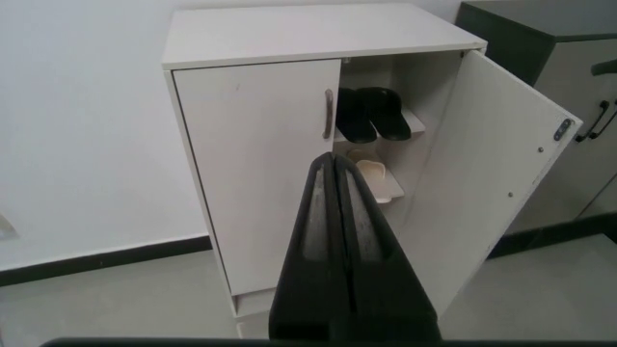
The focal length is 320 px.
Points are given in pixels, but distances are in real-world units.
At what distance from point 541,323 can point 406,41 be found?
3.553 ft

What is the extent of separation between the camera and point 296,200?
68.3cm

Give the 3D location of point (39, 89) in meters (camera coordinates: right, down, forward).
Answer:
(-0.588, -0.196, 0.696)

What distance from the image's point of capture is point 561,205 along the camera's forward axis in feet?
3.53

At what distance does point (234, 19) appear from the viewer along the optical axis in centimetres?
59.8

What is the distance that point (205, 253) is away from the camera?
1141mm

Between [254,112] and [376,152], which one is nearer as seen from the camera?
[254,112]

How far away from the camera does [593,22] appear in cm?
70.8

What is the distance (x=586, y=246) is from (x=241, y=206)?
140.6 centimetres

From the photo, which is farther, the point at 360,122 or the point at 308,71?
the point at 360,122

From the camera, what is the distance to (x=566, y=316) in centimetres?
107.5

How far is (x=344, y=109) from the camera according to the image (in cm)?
76.0

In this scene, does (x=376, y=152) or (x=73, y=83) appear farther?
(x=376, y=152)

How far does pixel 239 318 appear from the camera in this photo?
1.00 metres

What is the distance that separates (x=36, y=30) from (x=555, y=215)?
156.1cm

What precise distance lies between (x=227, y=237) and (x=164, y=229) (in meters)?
0.46

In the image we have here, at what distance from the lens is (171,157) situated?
0.88 m

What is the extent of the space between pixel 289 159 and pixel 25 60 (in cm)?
59.1

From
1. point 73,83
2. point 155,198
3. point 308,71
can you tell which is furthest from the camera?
point 155,198

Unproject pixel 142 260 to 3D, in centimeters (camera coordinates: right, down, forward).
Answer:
(-57.2, 28.8, 110.2)

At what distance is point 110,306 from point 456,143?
1.11m

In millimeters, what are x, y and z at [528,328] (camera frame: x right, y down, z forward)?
(735, 496, 1038)

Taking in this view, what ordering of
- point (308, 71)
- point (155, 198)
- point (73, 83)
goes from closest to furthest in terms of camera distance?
point (308, 71)
point (73, 83)
point (155, 198)
